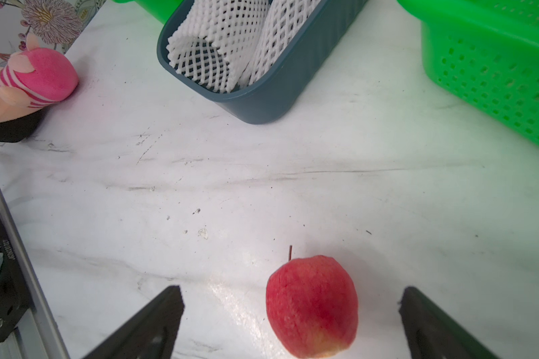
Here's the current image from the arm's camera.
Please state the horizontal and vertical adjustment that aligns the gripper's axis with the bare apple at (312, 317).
It's 0.011 meters to the right and 0.034 meters down.

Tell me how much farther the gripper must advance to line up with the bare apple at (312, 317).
Around 0.017 meters forward.

